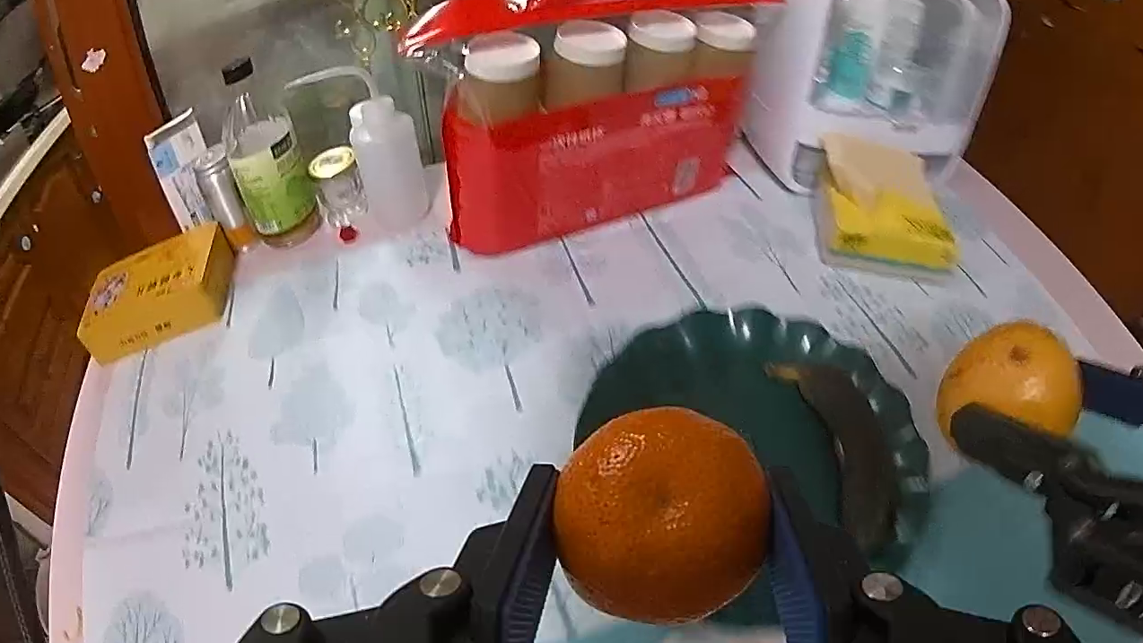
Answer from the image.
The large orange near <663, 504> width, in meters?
0.043m
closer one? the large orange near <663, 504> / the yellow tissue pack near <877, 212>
The large orange
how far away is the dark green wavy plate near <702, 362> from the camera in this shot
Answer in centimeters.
40.7cm
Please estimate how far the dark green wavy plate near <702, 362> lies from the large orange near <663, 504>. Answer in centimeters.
31.1cm
